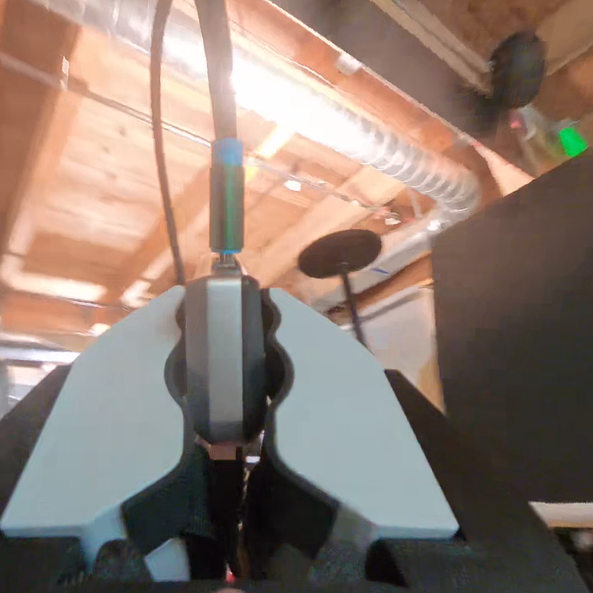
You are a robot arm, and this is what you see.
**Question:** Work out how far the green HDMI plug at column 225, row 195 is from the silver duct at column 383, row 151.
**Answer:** I'd say 2691 mm.

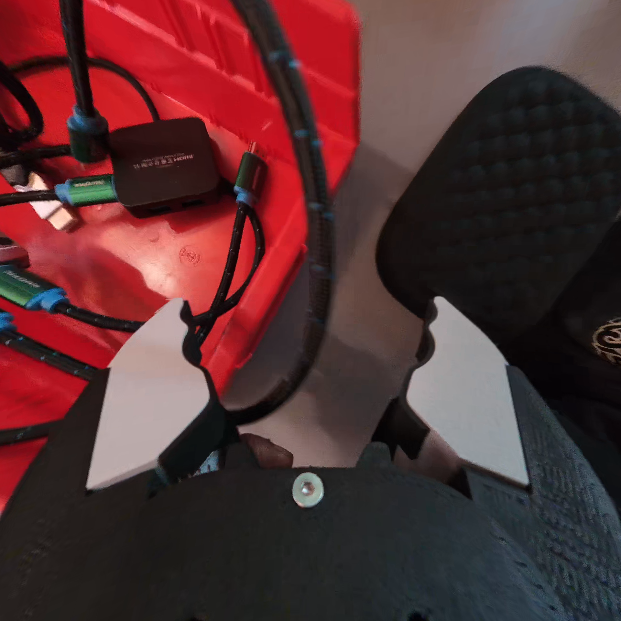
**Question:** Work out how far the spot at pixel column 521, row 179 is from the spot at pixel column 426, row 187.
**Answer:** I'd say 62 mm.

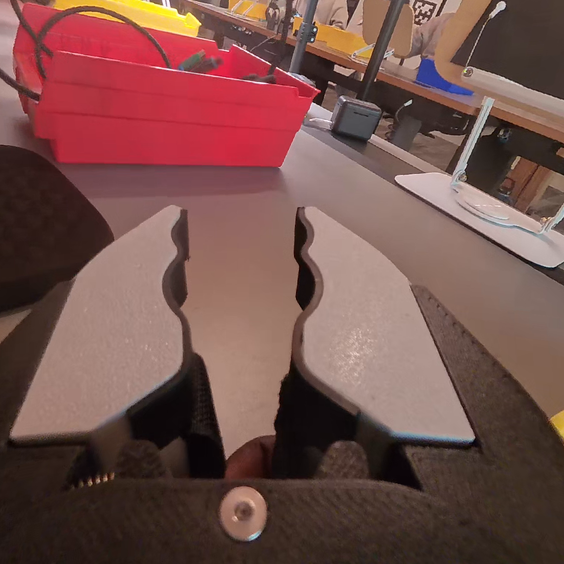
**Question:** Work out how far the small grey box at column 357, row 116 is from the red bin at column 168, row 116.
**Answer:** I'd say 436 mm.

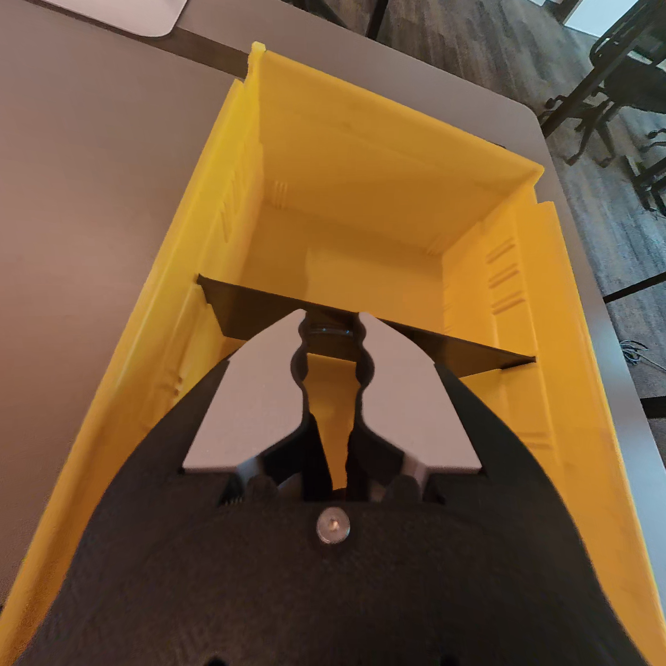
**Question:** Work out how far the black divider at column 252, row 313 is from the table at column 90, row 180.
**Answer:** I'd say 188 mm.

